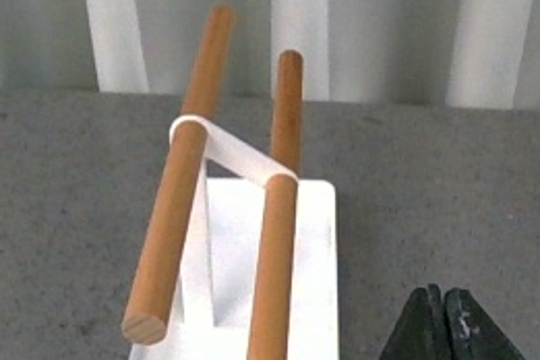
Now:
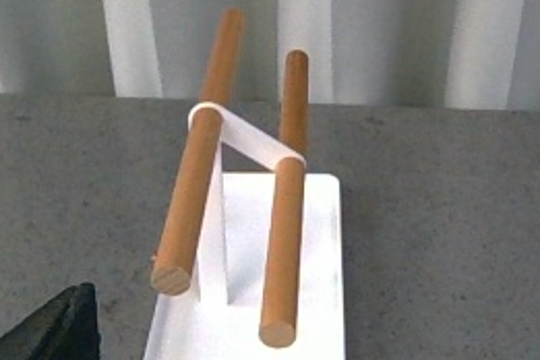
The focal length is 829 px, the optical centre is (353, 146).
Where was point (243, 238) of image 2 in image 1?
[230, 253]
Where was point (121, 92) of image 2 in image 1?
[104, 86]
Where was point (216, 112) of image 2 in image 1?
[200, 126]
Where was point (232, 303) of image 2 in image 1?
[219, 324]
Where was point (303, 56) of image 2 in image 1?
[296, 57]
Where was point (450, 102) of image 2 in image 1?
[452, 100]
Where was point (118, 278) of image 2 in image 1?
[97, 295]
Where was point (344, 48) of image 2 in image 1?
[341, 43]
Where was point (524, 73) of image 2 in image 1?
[531, 71]
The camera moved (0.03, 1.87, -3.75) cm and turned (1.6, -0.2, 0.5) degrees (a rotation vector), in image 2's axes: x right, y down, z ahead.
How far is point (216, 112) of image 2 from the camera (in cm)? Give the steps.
Same point in image 1: (200, 126)
Lens distortion: small
Without the rotation = (200, 126) rotated by (-1.6, 0.2, -0.5) degrees = (203, 150)
Disparity in y = 150 - 112 = 38 px
Pixels from centre = 150 - 146 = 4 px
Depth = (focal length * move down - pixels from centre * move ahead) / disparity = (829 * 1.87 - 4 * (-3.75)) / 38 = (1550.23 - (-15)) / 38 = 1565.23 / 38 = 41.2 cm
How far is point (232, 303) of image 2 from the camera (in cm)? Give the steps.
Same point in image 1: (219, 324)
Lens distortion: small
Without the rotation = (219, 324) rotated by (-1.6, 0.2, -0.5) degrees = (223, 349)
Disparity in y = 349 - 303 = 46 px
Pixels from centre = 349 - 146 = 203 px
Depth = (focal length * move down - pixels from centre * move ahead) / disparity = (829 * 1.87 - 203 * (-3.75)) / 46 = (1550.23 - (-761.25)) / 46 = 2311.48 / 46 = 50.2 cm
